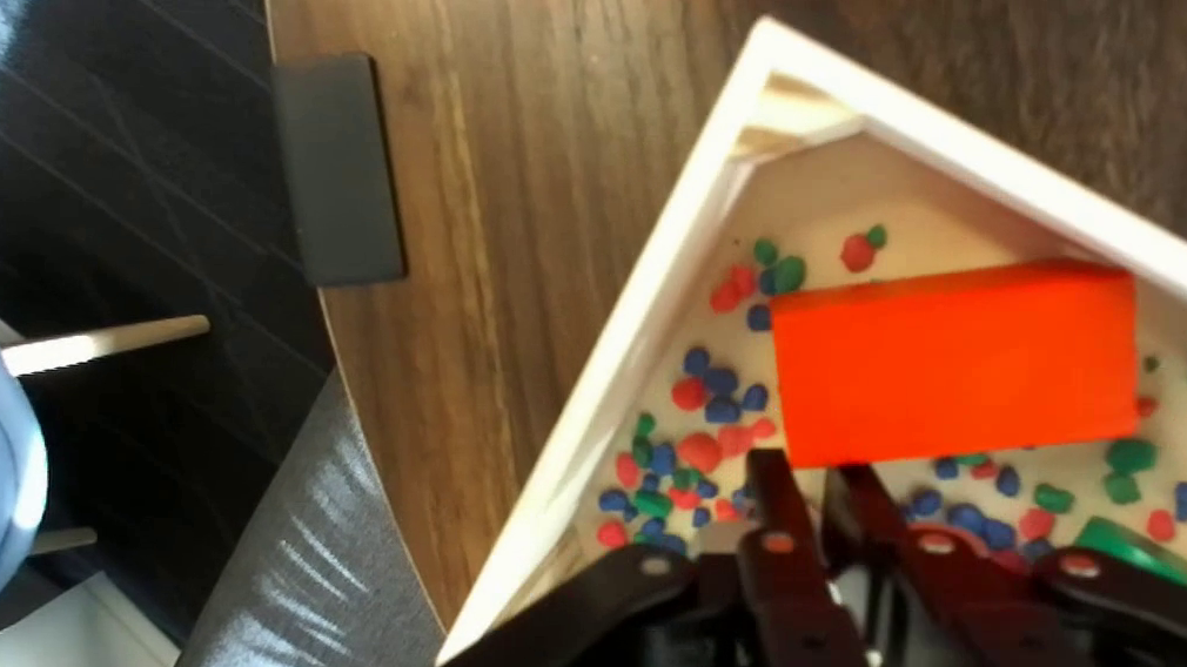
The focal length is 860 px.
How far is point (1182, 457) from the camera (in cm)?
17.6
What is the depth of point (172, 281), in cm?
142.7
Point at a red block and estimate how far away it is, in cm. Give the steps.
Position in the image: (954, 366)
Endpoints: (778, 380), (1135, 344)
Apparent size = √((1135 − 778)² + (380 − 344)²) = 359 px
Physical size ≈ 5.9 cm
Distance = focal length × physical size ÷ apparent size = 860 × 5.9 ÷ 359 = 14.1 cm
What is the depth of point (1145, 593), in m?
0.113
